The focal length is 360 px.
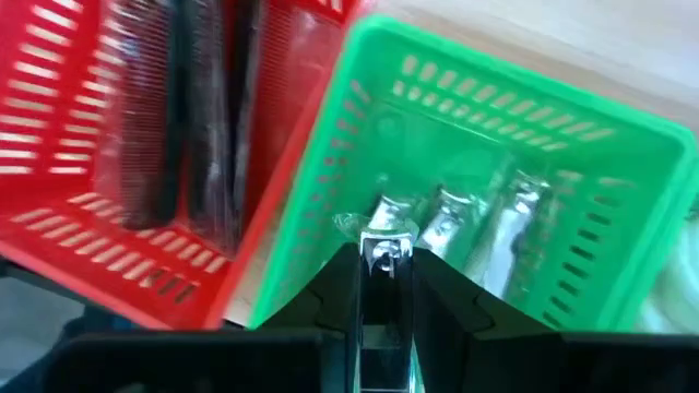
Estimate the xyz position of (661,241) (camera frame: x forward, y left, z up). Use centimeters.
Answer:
(11.2, -9.9, -1.4)

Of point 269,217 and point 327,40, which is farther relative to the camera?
point 327,40

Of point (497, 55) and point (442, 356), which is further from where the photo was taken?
point (497, 55)

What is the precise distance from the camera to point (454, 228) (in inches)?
6.59

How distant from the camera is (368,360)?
90 mm

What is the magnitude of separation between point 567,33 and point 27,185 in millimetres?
243

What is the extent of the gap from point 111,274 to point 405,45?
137 mm

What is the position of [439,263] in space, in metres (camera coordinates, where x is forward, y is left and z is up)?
(0.088, -0.022, -0.016)

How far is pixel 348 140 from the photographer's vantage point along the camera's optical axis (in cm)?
15.4

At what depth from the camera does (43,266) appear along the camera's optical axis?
12.9cm

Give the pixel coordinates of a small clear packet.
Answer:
[389,213]

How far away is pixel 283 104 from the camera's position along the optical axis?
0.17 m

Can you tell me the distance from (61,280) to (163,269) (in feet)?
0.11

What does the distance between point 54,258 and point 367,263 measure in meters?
0.12

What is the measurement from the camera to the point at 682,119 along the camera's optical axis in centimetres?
15.9

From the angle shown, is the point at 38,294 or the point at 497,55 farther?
the point at 38,294

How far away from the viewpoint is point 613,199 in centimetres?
12.8

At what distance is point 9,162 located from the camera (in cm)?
14.1

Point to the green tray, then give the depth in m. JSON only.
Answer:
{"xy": [590, 202], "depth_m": 0.138}
